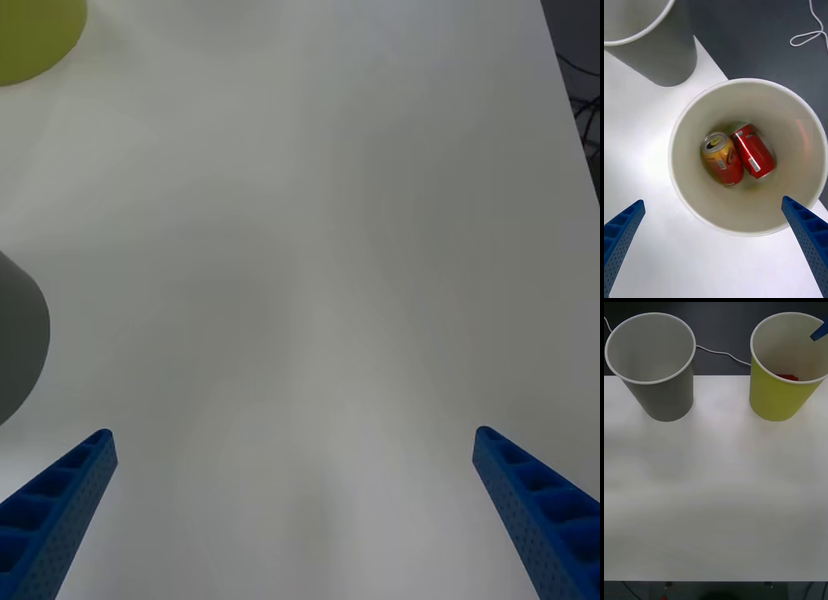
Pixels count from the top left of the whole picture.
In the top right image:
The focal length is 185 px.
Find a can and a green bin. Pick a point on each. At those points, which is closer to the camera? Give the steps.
Can: at (721, 159), depth ~ 35.8 cm
Green bin: at (683, 186), depth ~ 26.5 cm
Compare the depths: 26.5 < 35.8
Closer: green bin
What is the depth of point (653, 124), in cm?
51.3
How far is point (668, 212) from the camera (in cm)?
48.9
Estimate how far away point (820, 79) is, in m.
1.093
